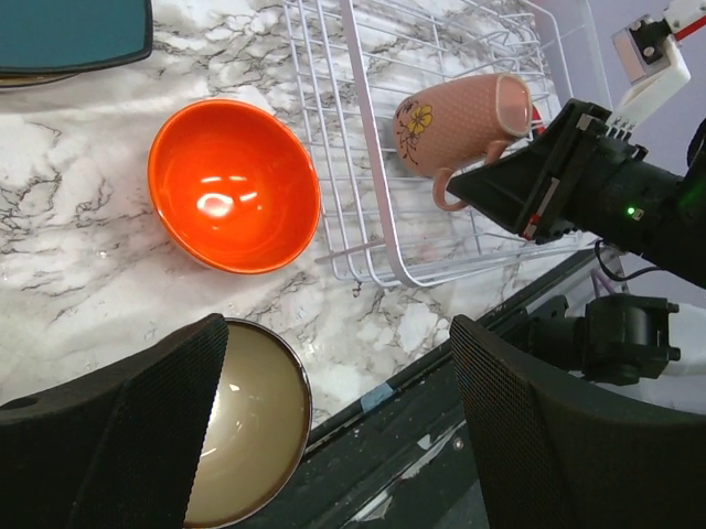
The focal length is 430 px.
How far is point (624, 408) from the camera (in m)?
0.070
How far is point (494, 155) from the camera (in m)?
0.339
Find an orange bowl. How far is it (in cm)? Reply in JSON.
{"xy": [234, 182], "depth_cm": 29.6}
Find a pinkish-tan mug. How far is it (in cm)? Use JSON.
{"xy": [464, 120], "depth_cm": 33.4}
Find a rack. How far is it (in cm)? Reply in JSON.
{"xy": [383, 223], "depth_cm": 26.2}
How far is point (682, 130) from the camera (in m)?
0.611
